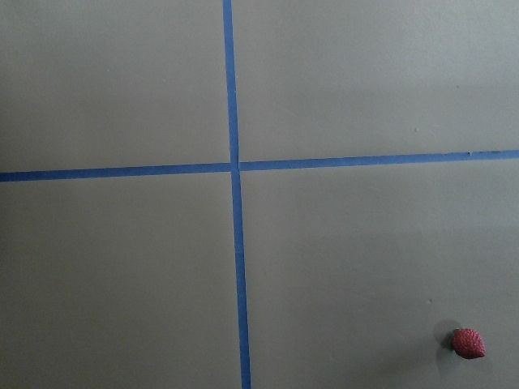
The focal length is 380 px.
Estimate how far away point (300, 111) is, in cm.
42.0
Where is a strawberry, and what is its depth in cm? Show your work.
Pixel: (467, 344)
Opposite edges: (468, 328), (468, 358)
Apparent size = 358 - 328 = 30 px
Actual size: about 3.0 cm
Distance from the camera = focal length * actual size / apparent size = 380 * 3.0 / 30 = 38.0 cm
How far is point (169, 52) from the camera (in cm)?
41.6
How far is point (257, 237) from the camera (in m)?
0.410
